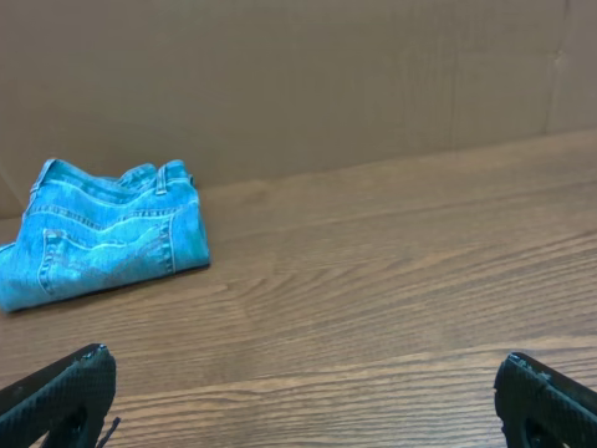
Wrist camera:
Seen from the camera, the spot at 21,314 lies at a depth of 42.0 centimeters.
Looking through the camera, the spot at 149,326 is about 37.1 centimeters away.
Between the spot at 573,273 and the spot at 260,82, the more distant from the lens is the spot at 260,82.
Depth-wise, of the spot at 411,294 and the spot at 545,197, the nearer is the spot at 411,294.
The depth of the spot at 284,143 is 59.0 centimeters.
